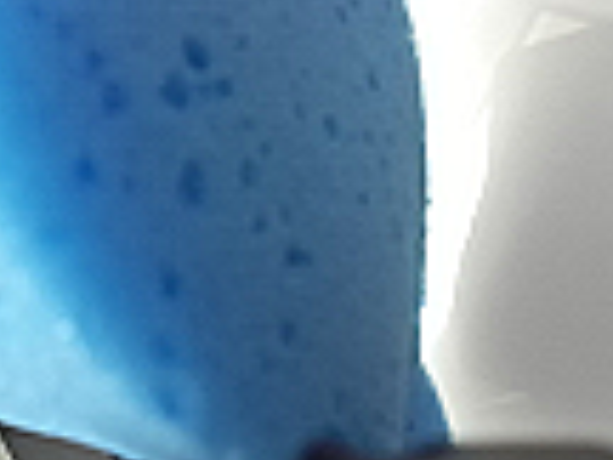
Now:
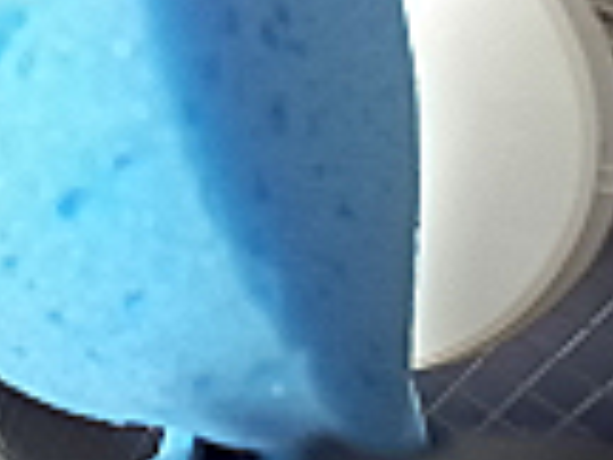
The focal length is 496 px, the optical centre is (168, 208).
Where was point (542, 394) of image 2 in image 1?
out of view
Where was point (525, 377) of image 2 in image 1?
out of view
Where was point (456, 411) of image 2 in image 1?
out of view
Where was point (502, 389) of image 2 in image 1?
out of view
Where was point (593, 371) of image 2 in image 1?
out of view
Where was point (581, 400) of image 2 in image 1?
out of view
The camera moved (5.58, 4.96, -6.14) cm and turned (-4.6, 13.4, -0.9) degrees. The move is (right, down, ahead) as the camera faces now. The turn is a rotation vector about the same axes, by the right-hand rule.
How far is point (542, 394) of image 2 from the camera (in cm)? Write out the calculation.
Same point in image 1: out of view, so can't triangulate
Depth by eye ≈ 59.9 cm
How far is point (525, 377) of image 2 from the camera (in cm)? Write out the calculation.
Same point in image 1: out of view, so can't triangulate
Depth by eye ≈ 60.8 cm
